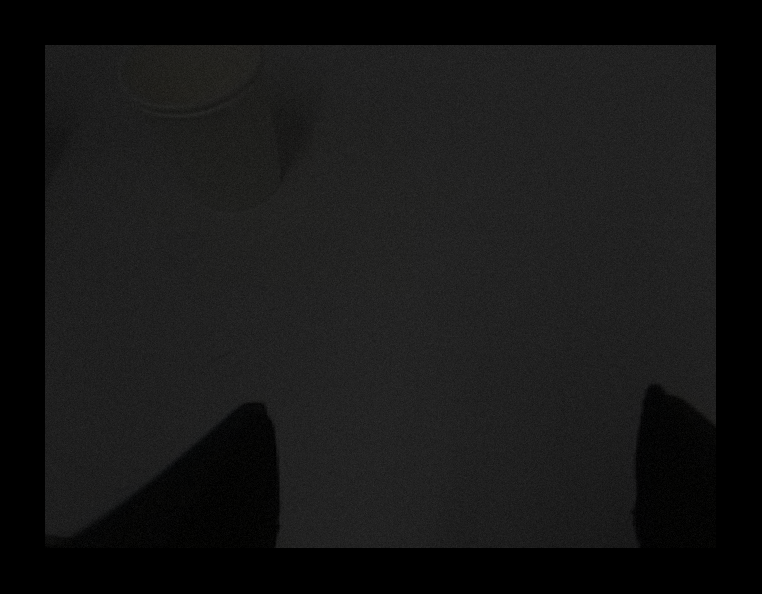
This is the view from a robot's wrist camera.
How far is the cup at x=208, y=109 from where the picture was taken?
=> Close to 36.3 centimeters.
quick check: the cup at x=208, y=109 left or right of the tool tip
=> Going by the photo, left.
